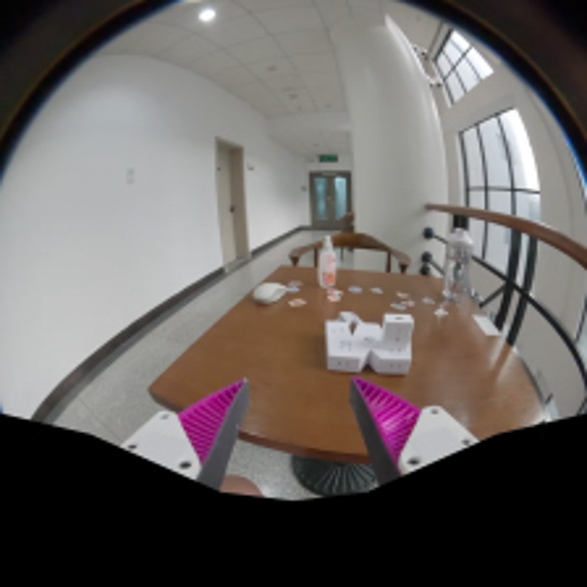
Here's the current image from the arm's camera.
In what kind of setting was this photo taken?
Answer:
It was taken indoors, in a corridor with white walls and large windows on one side.
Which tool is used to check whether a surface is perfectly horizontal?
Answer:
A spirit level
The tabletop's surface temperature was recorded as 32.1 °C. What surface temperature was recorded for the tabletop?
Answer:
The recorded surface temperature of the tabletop was 32.1 °C.
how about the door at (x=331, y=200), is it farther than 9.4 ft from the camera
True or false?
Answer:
True
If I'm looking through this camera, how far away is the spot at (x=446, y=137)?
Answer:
13.1 ft
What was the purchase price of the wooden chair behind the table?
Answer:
The price of the chair cannot be determined from the photo.
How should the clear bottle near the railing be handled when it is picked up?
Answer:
It should be gripped gently around its body and kept upright so that it does not tip over.
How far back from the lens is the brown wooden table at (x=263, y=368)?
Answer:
1.2 ft
